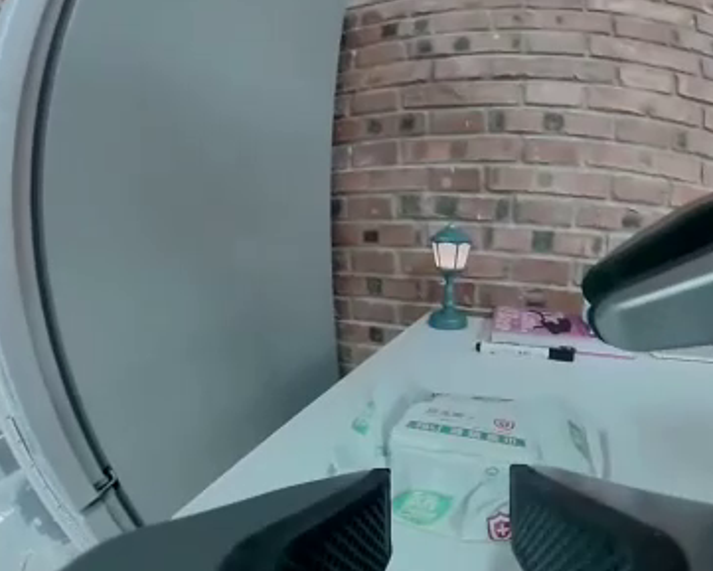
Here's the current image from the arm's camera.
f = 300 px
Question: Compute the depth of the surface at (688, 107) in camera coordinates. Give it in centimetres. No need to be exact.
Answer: Looks like 31 cm.

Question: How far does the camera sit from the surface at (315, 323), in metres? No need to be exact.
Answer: Roughly 0.61 m.

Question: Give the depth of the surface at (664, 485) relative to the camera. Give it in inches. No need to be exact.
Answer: I'd say 4 in.

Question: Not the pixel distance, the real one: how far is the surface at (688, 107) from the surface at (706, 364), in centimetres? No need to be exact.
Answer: They're about 50 cm apart.

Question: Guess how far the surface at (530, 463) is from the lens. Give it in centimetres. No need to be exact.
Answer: It's 13 cm away.

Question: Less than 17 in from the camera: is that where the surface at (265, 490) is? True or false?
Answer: true

